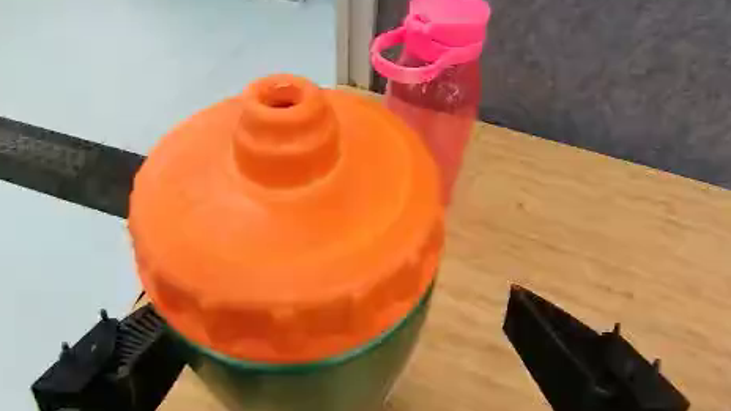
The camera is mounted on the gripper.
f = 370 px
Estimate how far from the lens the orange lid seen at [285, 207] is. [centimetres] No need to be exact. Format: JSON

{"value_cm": 12}

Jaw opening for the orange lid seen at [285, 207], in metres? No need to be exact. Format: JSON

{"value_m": 0.11}

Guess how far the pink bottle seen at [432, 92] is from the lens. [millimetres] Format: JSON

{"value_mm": 231}

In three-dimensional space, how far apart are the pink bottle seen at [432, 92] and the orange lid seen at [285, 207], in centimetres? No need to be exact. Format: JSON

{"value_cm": 15}

